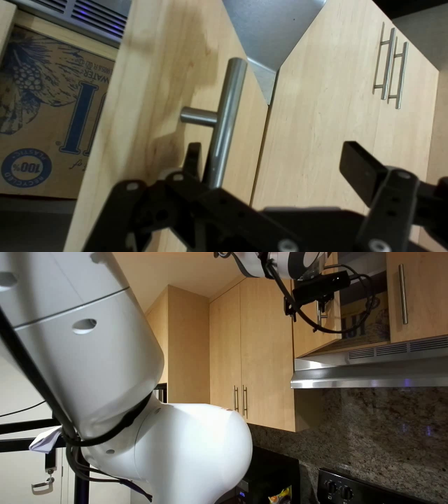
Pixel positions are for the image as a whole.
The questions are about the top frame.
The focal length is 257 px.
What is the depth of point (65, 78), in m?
0.302
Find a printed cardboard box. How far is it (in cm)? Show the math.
Position in the image: (52, 115)
Edge pixels: (21, 195), (63, 41)
Span in pixels = √((63 - 21)² + (195 - 41)²) = 160 px
Physical span ≈ 17.9 cm
Depth = focal length · physical span / span in pixels = 257 · 17.9 / 160 = 28.8 cm
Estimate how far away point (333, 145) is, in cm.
57.3
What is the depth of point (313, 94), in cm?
53.1
